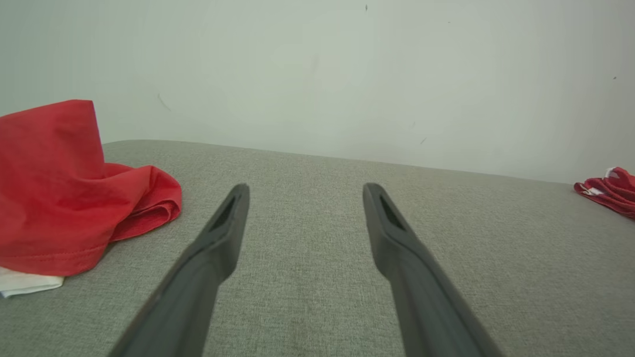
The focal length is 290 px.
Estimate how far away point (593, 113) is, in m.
0.56
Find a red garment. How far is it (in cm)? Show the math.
Location: (51, 203)
Opposite edges: (48, 105), (57, 275)
Size in pixels = √((57 - 48)² + (275 - 105)²) = 170 px
True size ≈ 12.5 cm
Depth = focal length · true size / size in pixels = 290 · 12.5 / 170 = 21.3 cm
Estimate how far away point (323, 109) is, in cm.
56.8
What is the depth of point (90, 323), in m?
0.18
